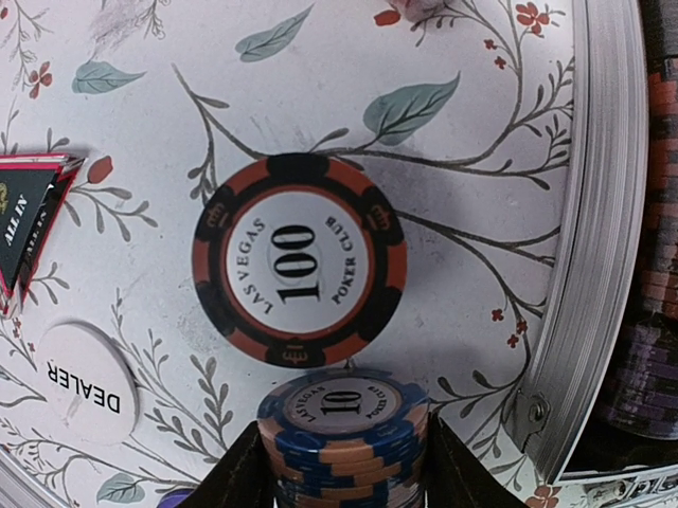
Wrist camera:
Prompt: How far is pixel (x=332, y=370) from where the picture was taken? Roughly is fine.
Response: 0.10 m.

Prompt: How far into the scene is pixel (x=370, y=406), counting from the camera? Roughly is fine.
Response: 0.08 m.

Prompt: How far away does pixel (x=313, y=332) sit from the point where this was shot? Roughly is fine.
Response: 0.06 m.

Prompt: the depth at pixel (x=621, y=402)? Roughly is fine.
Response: 0.07 m.

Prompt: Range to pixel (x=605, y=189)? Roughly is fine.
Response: 0.07 m.

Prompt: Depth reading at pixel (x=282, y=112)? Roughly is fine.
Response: 0.09 m.

